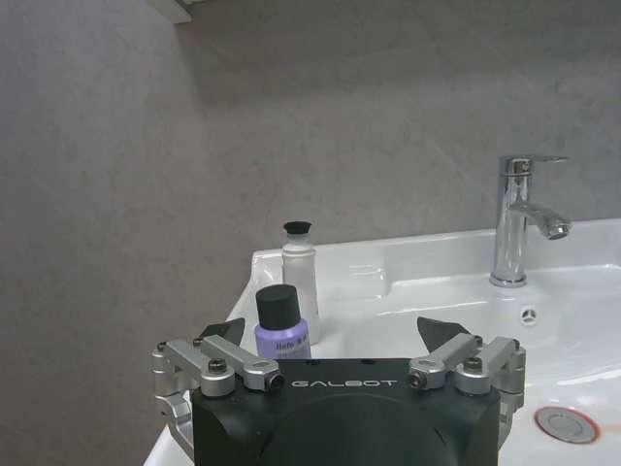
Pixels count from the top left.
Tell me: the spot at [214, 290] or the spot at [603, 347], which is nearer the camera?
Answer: spot at [603, 347]
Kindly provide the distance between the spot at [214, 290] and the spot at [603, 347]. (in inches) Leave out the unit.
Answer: 23.5
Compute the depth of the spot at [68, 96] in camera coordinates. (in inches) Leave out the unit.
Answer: 24.1
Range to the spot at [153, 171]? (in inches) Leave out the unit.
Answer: 25.1
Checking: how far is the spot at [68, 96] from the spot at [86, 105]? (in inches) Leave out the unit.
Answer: 1.3
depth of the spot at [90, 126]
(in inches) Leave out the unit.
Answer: 24.6
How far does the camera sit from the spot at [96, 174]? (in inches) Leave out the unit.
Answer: 25.3
